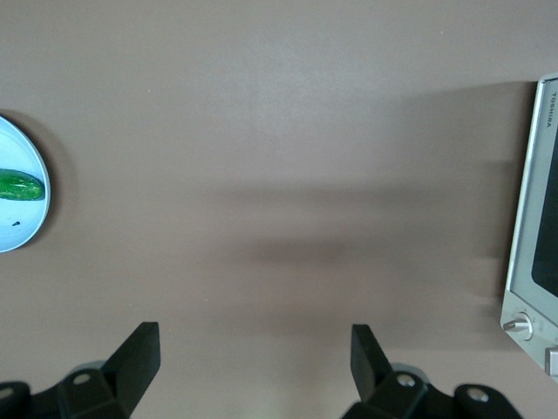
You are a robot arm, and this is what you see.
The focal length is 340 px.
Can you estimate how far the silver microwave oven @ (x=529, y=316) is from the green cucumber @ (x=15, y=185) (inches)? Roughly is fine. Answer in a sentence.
I'd say 30 inches.
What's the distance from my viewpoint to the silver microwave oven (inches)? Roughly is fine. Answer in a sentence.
I'd say 18 inches.
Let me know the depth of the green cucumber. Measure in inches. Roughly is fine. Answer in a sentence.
It's 20 inches away.
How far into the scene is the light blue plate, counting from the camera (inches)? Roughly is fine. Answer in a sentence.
The light blue plate sits about 21 inches away.
